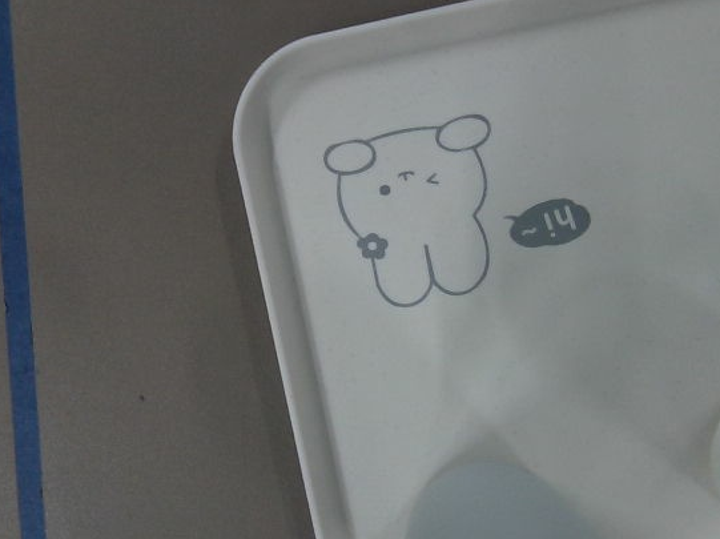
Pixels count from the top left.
Compute the norm of the vector from pixel <684, 153> to pixel <318, 354>. Measure in cm. Tell me briefly.
Answer:
Estimated: 14.9 cm.
Looking at this photo, what's the depth of pixel <318, 354>? Measure in cm. Answer in a sentence.
Answer:
It's 22.9 cm away.
At what distance from the camera does pixel <684, 153> appear? Measure in cm. Tell me briefly.
Answer:
About 22.1 cm.
Judging from the image, how far is pixel <474, 184> from pixel <262, 160>? Measure in cm. Tell me briefly.
Answer:
~7.6 cm
If I'm looking through this camera, how far away is pixel <345, 75>? Measure in cm. Tell me briefly.
Answer:
22.0 cm or so.
How far away from the viewer does pixel <262, 160> sit? Measure in cm. Tell me briefly.
Answer:
Approximately 22.1 cm.
what is distance of pixel <474, 184> to the camera
Measure in cm. Tell me briefly.
Answer:
Looks like 22.3 cm.
